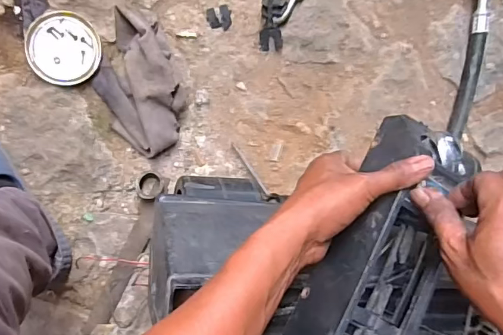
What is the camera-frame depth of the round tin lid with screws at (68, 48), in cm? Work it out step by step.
Edges: (24, 48), (102, 48)
Physical size across the view ~ 11.4 cm
Size in the image = 102 - 24 = 78 px
Focal length ~ 470 px
Distance = focal length * physical size / size in the image = 470 * 11.4 / 78 = 68.7 cm
